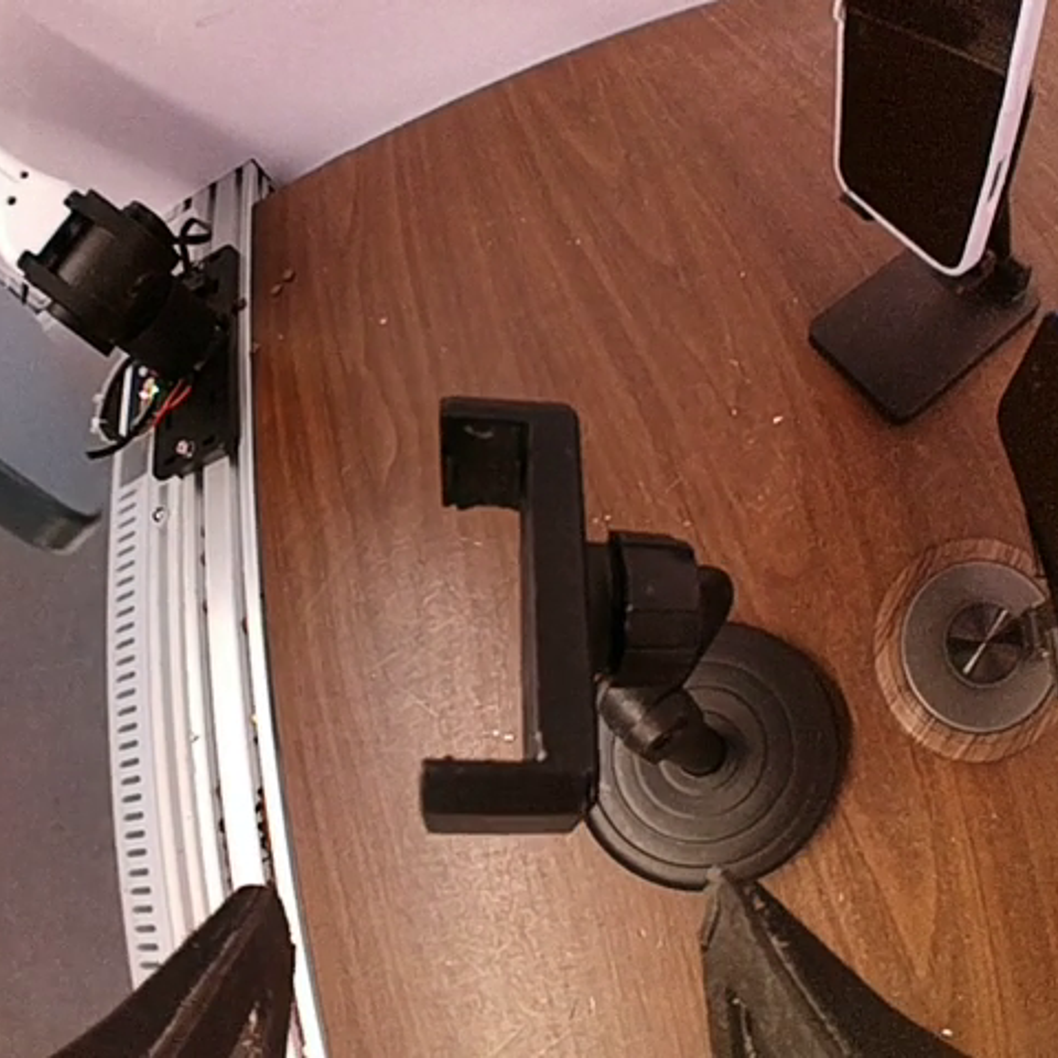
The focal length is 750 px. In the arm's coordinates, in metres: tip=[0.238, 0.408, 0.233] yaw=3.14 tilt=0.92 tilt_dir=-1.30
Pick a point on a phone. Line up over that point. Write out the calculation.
Phone: at (931, 71)
Where the gripper would land: (675, 878)
Error right in the image ~ 0.141 m
Error up in the image ~ 0.220 m
Image right, in the arm's axes = (cos(yaw), sin(yaw)) = (cos(3.14), sin(3.14)) = (-1.000, 0.002)
Image up, in the arm's axes = (-sin(yaw), cos(yaw)) = (-0.002, -1.000)
Move = error right * image right + error up * image up = 0.141 * (-1.000, 0.002) + 0.220 * (-0.002, -1.000) = (-0.141, -0.220) m
Goal = tip + move = (0.238, 0.408) + (-0.141, -0.220) = (0.097, 0.188) m
Distance to move = sqrt((-0.141)**2 + (-0.220)**2) = 0.261 m
Lined up to begin with (within 0.02 m)? 0.261 >= 0.02, so no
